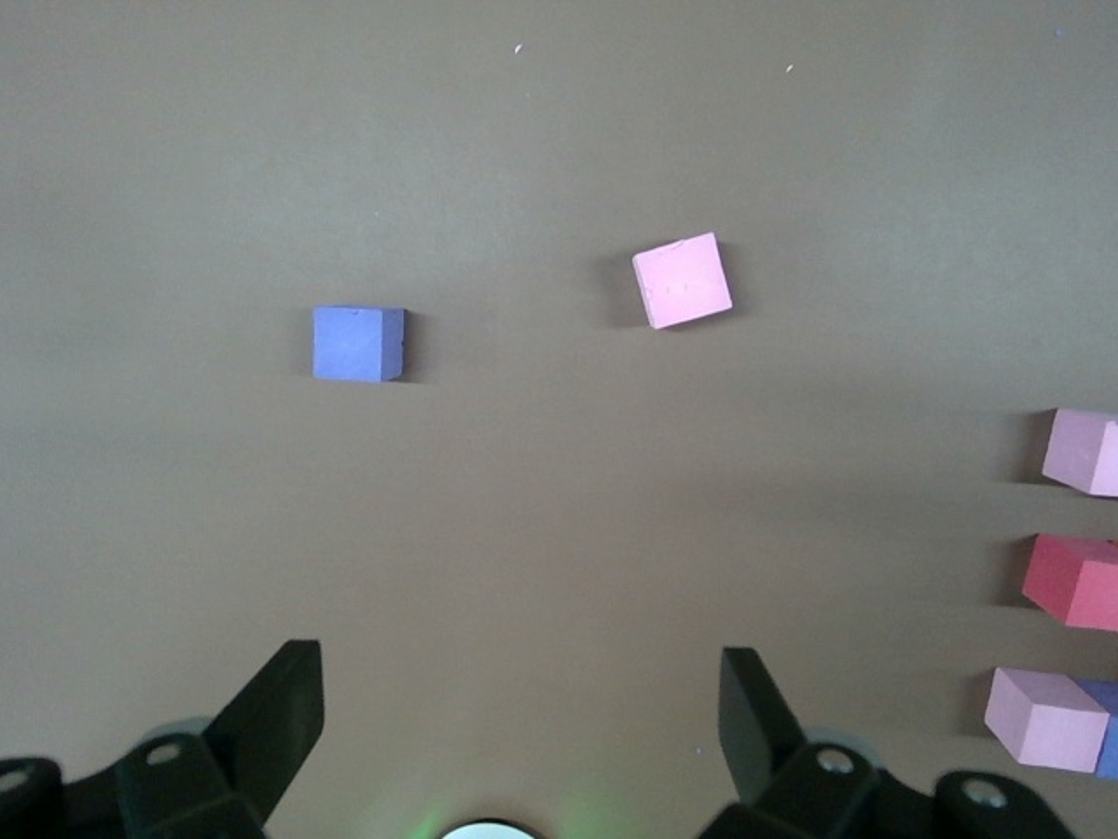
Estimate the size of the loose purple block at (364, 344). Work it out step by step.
Actual size ≈ 7.5 cm
Edges: (313, 344), (404, 344)
Size in pixels = 404 - 313 = 91 px
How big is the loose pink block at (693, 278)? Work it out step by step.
Actual size ≈ 6.5 cm
Edges: (641, 293), (724, 270)
Size in pixels = √((724 - 641)² + (293 - 270)²) = 86 px
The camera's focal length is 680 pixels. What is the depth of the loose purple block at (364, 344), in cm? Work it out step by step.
Distance from the camera = focal length · actual size / size in pixels = 680 · 7.5 / 91 = 56.0 cm
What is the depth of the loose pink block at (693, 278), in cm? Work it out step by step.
Distance from the camera = focal length · actual size / size in pixels = 680 · 6.5 / 86 = 51.4 cm
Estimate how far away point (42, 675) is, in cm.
71.2
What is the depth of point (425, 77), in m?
0.564
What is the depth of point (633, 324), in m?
0.592
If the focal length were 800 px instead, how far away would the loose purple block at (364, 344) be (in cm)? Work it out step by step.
Distance from the camera = focal length · actual size / size in pixels = 800 · 7.5 / 91 = 65.9 cm
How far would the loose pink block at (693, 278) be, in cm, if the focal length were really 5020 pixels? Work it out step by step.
Distance from the camera = focal length · actual size / size in pixels = 5020 · 6.5 / 86 = 379.4 cm
